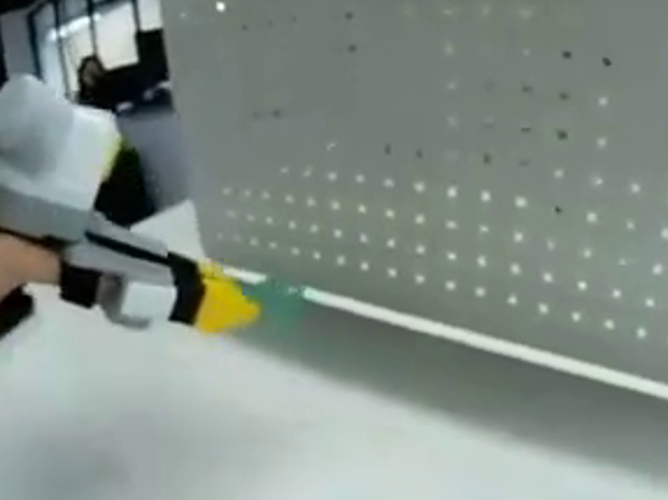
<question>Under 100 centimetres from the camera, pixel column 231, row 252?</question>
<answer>Yes</answer>
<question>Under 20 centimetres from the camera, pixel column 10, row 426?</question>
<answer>No</answer>
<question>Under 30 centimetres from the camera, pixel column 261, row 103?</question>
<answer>No</answer>
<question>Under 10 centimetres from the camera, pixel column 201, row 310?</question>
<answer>No</answer>
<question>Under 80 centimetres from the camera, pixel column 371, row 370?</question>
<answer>Yes</answer>
